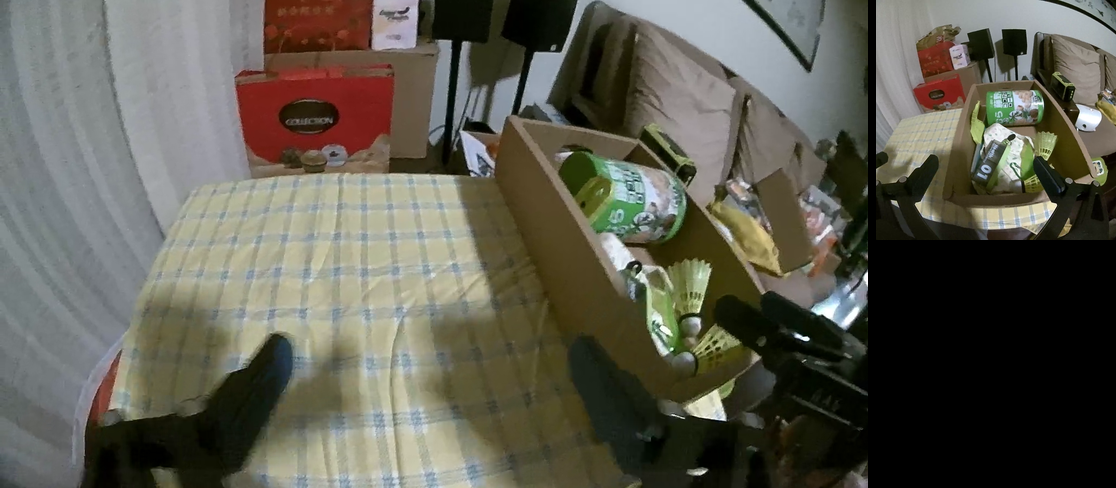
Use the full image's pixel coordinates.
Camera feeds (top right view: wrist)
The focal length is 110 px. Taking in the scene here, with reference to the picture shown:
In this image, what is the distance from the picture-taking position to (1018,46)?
71.7 centimetres

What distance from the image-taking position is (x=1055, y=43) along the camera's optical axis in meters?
0.63

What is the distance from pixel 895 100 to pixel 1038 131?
671 mm

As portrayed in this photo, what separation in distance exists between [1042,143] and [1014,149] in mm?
67

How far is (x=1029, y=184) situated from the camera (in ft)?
0.55

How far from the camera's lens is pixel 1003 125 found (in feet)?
0.99

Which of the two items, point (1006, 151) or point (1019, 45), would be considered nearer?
point (1006, 151)

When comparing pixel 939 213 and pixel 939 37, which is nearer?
pixel 939 213

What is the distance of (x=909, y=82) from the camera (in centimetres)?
56.6

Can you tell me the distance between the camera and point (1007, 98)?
277 mm

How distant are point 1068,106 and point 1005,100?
1.068 feet

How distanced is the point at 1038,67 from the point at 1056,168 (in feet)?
3.14

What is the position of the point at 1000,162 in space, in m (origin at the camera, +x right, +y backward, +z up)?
(0.011, -0.216, -0.085)

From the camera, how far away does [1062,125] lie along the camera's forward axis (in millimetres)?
220

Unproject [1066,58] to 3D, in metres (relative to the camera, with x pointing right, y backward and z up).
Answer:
(0.524, -0.622, 0.446)

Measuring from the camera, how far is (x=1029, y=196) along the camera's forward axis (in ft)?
0.38

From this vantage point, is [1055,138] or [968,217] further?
[1055,138]
